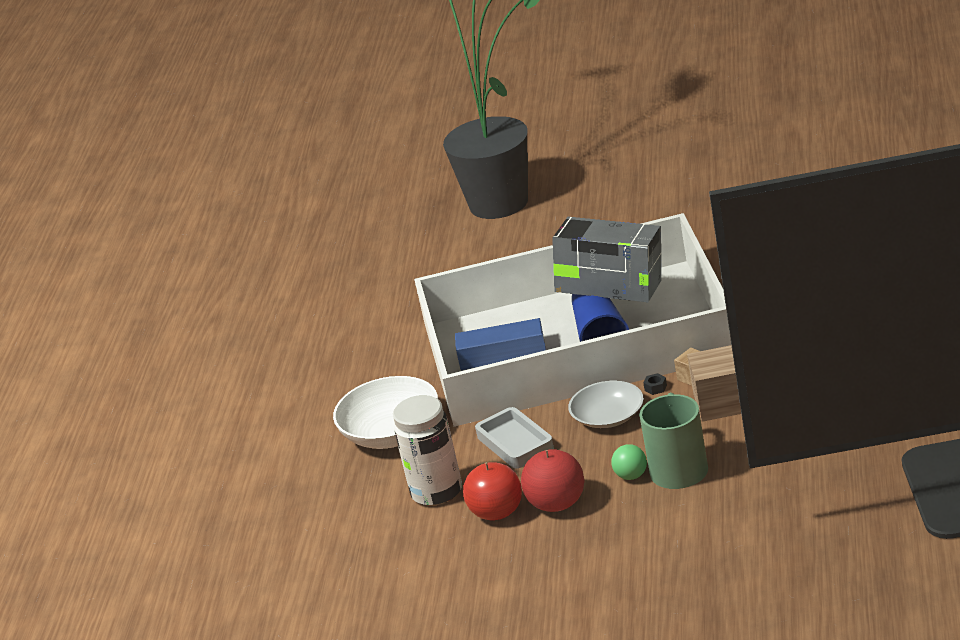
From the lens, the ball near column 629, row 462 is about 267 cm away.
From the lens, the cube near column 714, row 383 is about 274 cm away.
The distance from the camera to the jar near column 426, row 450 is 267 cm.
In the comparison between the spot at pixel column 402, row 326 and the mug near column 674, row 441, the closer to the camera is the mug near column 674, row 441.
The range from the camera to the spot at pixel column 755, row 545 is 255 cm.
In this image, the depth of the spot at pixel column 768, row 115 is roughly 340 cm.
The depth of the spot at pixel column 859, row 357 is 245 cm.
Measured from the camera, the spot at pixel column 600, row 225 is 294 cm away.
